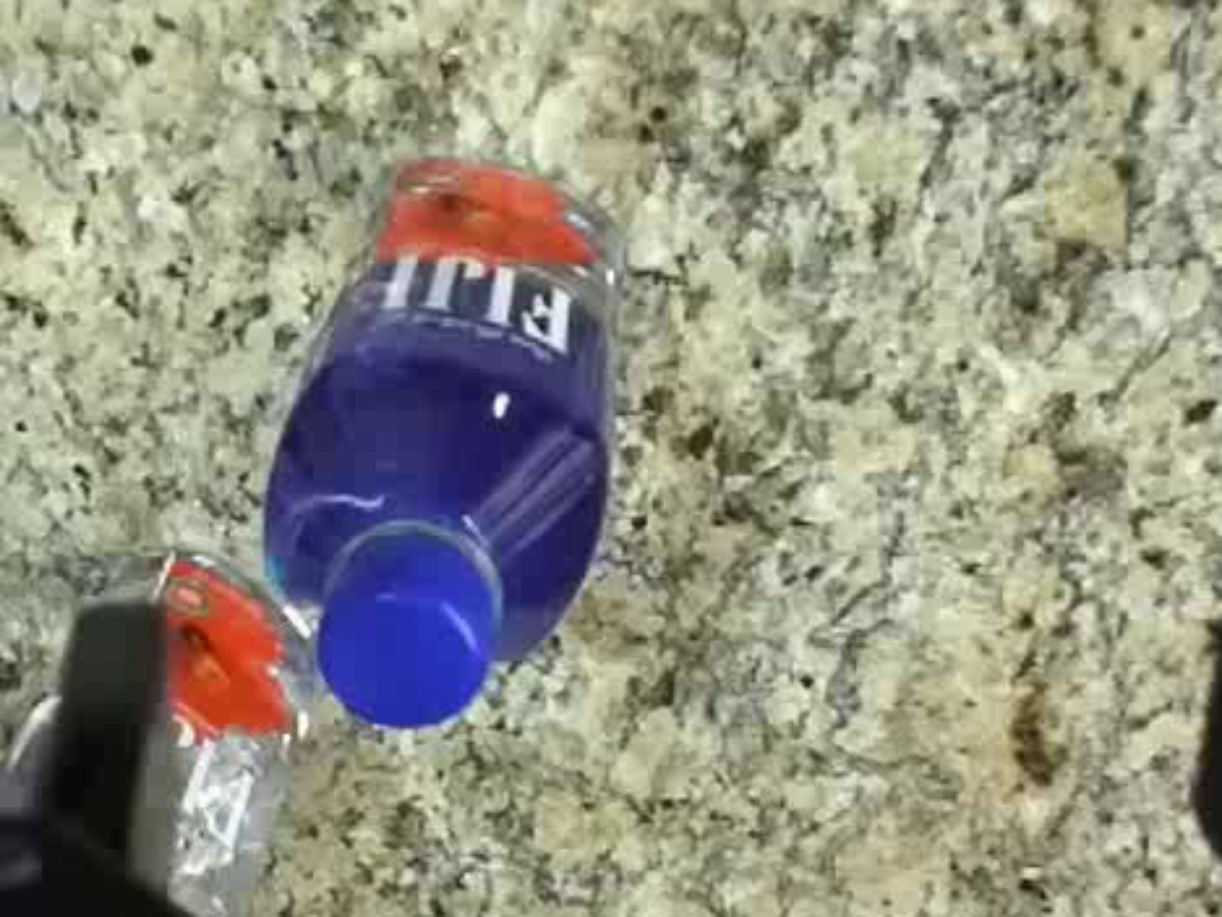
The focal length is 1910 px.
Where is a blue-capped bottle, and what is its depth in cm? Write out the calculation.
Location: (445, 450)
Edge pixels: (295, 397), (607, 501)
Size in pixels = √((607 − 295)² + (501 − 397)²) = 329 px
Physical size ≈ 6.3 cm
Distance = focal length × physical size / size in pixels = 1910 × 6.3 / 329 = 36.6 cm
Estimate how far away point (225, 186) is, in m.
0.481
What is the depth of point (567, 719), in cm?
54.0
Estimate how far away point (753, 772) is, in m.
0.539
